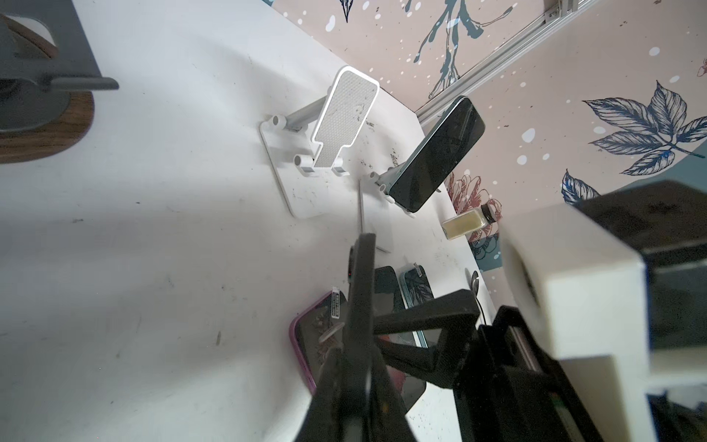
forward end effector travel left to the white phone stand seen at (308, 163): 0.181 metres
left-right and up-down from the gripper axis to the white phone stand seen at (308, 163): left 0.044 metres, then up 0.020 metres
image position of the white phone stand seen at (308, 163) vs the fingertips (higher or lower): higher
